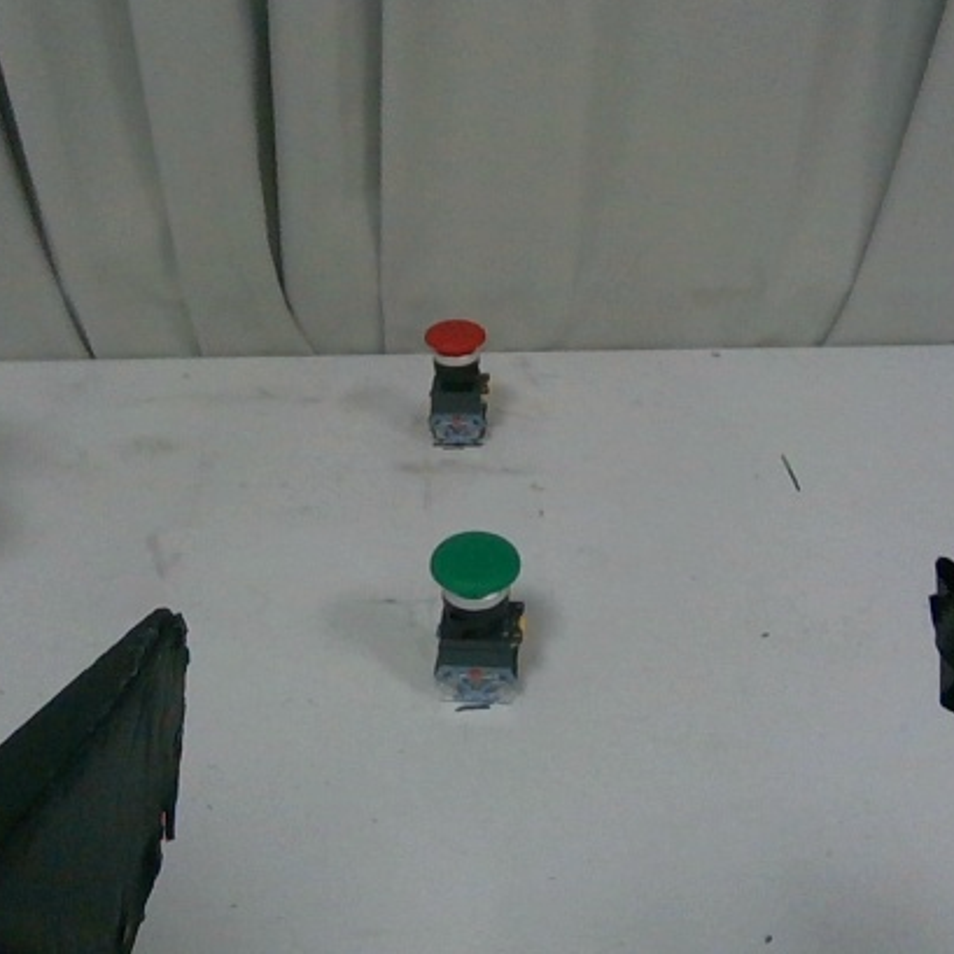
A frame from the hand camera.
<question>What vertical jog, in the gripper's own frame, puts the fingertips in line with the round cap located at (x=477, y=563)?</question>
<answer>Down: 0.187 m.</answer>
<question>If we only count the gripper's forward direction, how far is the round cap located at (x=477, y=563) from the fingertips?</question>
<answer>0.233 m.</answer>
